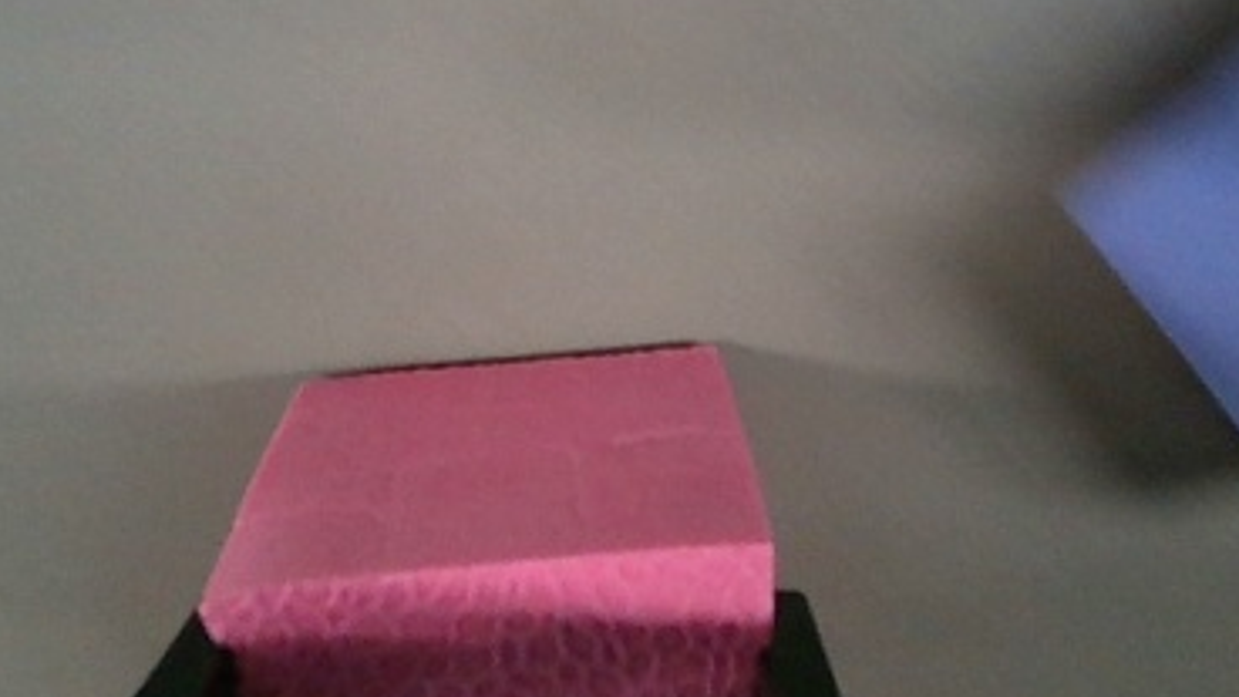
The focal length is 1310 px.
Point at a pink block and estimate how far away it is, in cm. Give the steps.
Location: (493, 587)
Opposite edges: (240, 668), (755, 668)
Apparent span = 755 − 240 = 515 px
Actual span ≈ 5.4 cm
Distance = focal length × actual span / apparent span = 1310 × 5.4 / 515 = 13.7 cm
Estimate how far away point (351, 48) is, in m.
0.18
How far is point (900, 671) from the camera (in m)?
0.21
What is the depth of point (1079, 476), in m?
0.20
